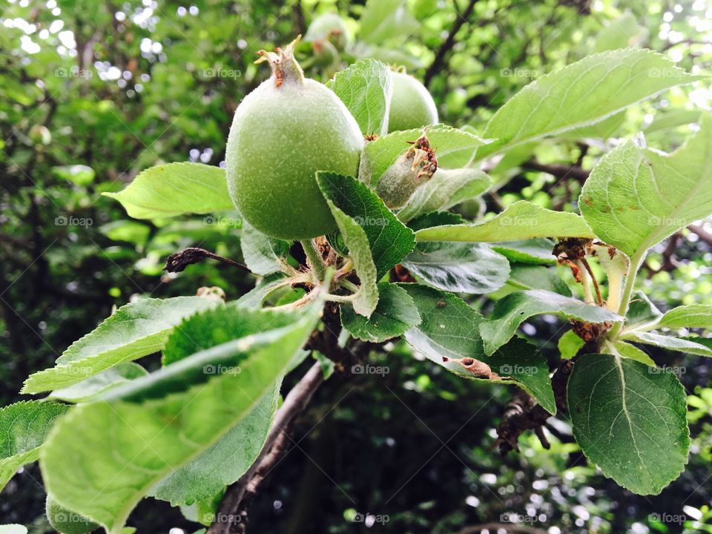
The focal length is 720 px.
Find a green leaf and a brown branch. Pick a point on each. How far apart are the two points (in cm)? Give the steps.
Green leaf: at (581, 95), depth: about 18.3 cm
Brown branch: at (531, 411), depth: about 19.2 cm
Offset across the image: about 8.2 cm
Depth offset = 19.2 - 18.3 = 0.9 cm
Straight-line distance = sqrt(offset across the image^2 + depth offset^2) = sqrt(8.2^2 + 0.9^2) = 8.2 cm
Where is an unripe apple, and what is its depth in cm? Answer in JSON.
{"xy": [289, 150], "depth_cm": 13.8}
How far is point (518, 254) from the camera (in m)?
0.195
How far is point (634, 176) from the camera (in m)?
0.155
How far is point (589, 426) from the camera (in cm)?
17.1
